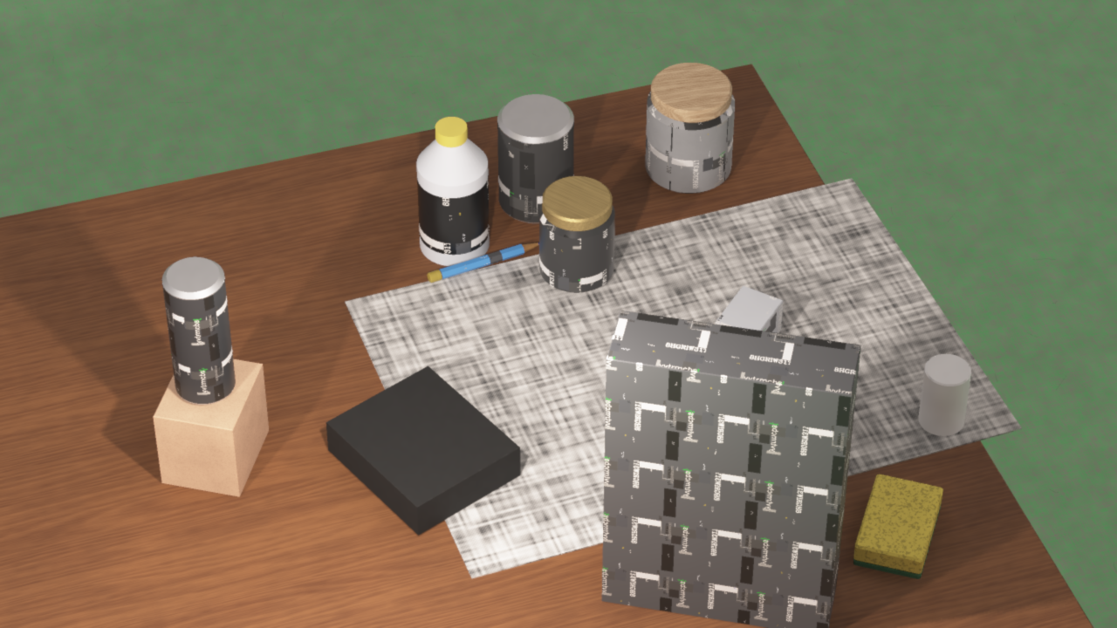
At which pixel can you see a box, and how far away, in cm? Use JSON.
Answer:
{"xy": [423, 449], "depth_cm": 254.4}

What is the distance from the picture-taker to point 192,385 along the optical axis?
8.195 feet

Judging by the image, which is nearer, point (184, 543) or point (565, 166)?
point (184, 543)

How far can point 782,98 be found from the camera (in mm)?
4318

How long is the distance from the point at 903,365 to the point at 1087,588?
3.392 ft

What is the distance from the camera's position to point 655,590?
2.441 m

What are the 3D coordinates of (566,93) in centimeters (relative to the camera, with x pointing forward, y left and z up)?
(432.6, -1.2, 33.2)

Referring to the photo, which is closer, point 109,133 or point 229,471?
point 229,471

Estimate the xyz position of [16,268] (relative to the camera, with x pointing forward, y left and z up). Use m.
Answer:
(2.775, 0.524, 0.044)

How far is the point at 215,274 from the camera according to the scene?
2.444 m

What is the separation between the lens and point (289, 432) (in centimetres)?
261.4

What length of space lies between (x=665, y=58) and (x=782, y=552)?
2098mm

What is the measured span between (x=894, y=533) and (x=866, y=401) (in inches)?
7.37

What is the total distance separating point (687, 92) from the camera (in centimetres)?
280.6

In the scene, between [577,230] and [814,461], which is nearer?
[814,461]

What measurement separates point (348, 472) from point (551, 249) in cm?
30.5

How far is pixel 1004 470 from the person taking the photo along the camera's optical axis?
12.320ft

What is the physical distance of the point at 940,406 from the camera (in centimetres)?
258.3
